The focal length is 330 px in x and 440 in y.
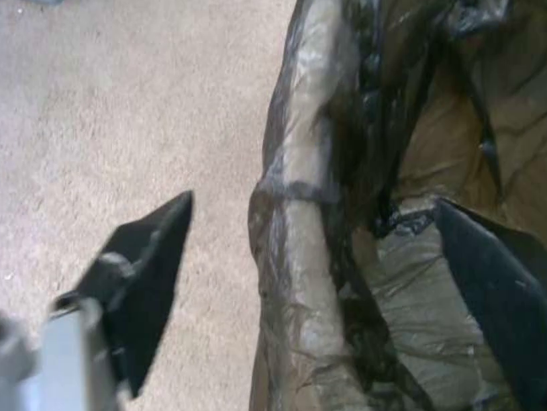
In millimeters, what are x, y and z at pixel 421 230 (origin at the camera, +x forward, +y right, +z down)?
(311, 140, 18)

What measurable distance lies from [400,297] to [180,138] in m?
0.270

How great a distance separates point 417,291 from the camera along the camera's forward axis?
29.9cm

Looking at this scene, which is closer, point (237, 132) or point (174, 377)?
point (174, 377)

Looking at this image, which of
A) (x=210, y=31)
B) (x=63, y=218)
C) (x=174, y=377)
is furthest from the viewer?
(x=210, y=31)

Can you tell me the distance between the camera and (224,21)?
434 mm

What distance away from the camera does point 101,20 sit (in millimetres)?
449

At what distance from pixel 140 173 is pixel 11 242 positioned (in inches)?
5.98

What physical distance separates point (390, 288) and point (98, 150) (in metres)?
0.345

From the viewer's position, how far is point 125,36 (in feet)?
1.437

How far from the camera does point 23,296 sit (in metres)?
0.342

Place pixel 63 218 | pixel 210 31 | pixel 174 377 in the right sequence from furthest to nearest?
pixel 210 31 > pixel 63 218 > pixel 174 377

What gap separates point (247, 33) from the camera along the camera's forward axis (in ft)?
1.398

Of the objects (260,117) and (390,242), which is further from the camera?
(260,117)

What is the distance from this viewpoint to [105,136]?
395mm

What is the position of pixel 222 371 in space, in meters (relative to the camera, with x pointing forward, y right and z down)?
(0.305, -0.048, 0.116)

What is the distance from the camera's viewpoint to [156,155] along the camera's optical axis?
383 millimetres

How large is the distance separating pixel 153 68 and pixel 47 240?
0.642 feet

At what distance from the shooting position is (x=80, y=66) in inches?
16.85

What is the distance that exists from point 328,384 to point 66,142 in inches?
16.94

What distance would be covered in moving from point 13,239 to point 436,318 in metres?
0.445

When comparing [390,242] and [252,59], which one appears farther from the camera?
[252,59]

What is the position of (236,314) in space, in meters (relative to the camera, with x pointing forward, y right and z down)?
(0.320, -0.036, 0.080)
